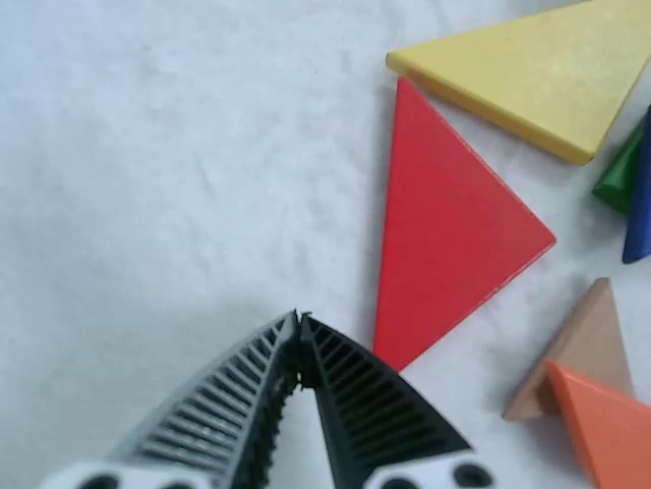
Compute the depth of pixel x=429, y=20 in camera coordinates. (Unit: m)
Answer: 0.153 m
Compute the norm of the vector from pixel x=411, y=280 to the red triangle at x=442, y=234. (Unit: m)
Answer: 0.016 m
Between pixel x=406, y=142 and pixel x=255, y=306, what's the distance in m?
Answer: 0.068 m
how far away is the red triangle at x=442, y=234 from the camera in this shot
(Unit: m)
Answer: 0.132 m
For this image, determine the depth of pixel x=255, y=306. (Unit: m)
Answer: 0.143 m
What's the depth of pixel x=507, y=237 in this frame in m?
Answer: 0.129 m
